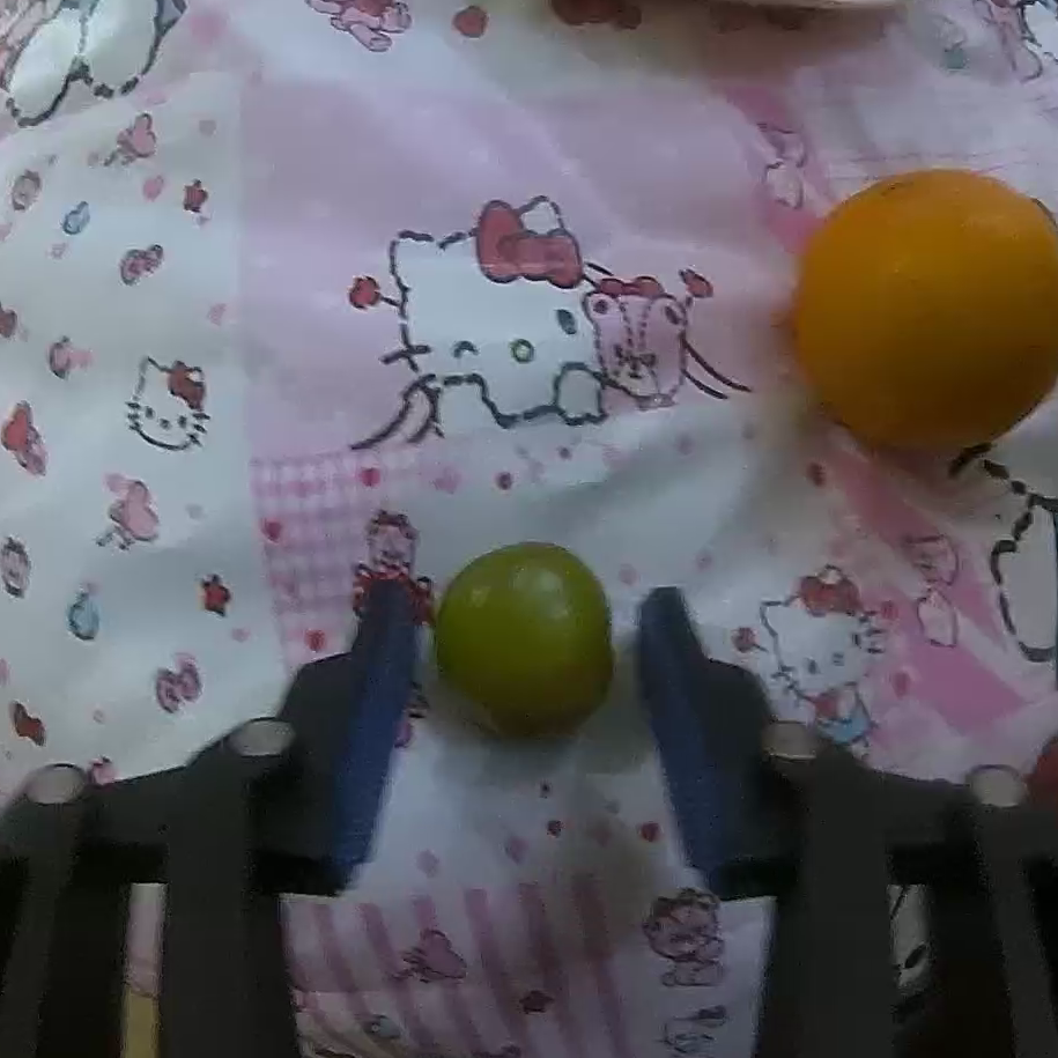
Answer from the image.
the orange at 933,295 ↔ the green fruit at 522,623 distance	88 mm.
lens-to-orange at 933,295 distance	107 mm.
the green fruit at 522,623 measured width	27 mm.
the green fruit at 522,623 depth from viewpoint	105 mm.
